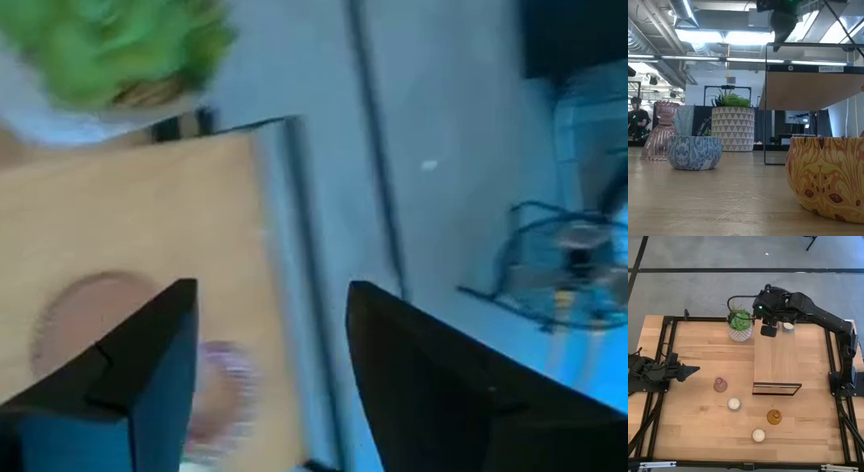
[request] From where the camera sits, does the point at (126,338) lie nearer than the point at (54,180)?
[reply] yes
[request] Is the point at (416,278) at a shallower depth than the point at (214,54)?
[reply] no
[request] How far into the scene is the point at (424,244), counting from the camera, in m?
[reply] 2.09 metres
